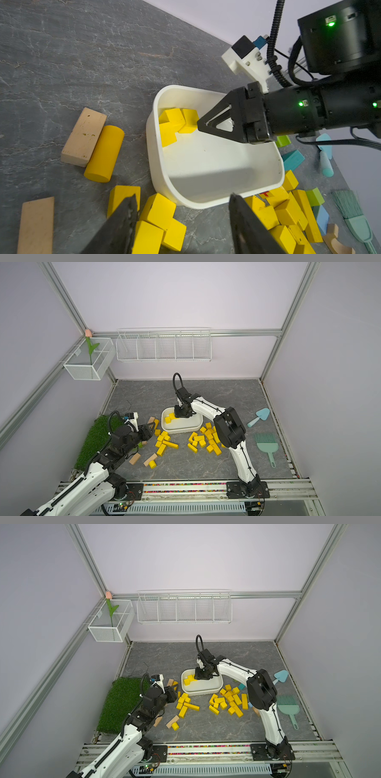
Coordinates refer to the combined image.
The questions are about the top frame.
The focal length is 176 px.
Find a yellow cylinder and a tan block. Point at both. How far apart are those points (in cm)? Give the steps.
Yellow cylinder: at (103, 153), depth ≈ 21.0 cm
Tan block: at (84, 137), depth ≈ 20.7 cm
Difference across the image ≈ 2.9 cm
Depth difference = 21.0 − 20.7 = 0.3 cm
Total distance = √(difference across the image² + depth difference²) = √(2.9² + 0.3²) = 2.9 cm
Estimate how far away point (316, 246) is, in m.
0.35
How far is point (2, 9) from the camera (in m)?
0.26
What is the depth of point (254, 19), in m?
0.60
